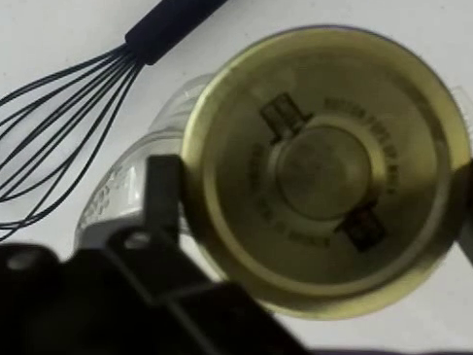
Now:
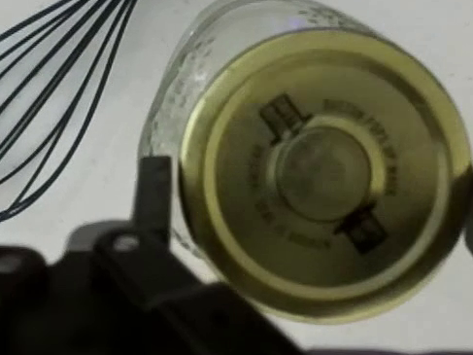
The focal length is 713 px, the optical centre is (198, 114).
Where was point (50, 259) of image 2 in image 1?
[63, 256]
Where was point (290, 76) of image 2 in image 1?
moved
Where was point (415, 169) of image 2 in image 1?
moved
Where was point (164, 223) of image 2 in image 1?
on the gripper
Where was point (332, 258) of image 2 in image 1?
moved
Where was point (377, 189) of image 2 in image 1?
moved
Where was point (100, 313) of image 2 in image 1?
on the gripper
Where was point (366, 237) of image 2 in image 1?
moved
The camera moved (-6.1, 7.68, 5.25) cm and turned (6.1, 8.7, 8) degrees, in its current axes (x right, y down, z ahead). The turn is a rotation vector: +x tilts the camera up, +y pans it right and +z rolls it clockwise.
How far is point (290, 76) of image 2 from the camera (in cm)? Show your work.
In image 1: it moved, so can't triangulate
Depth ≈ 15.3 cm
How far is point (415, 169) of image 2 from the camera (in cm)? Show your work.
In image 1: it moved, so can't triangulate
Depth ≈ 15.4 cm
